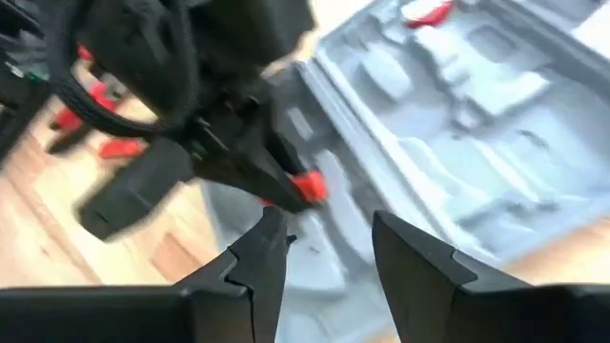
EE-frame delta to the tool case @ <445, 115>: 8.5 cm right, 1.8 cm up and 11.6 cm forward.
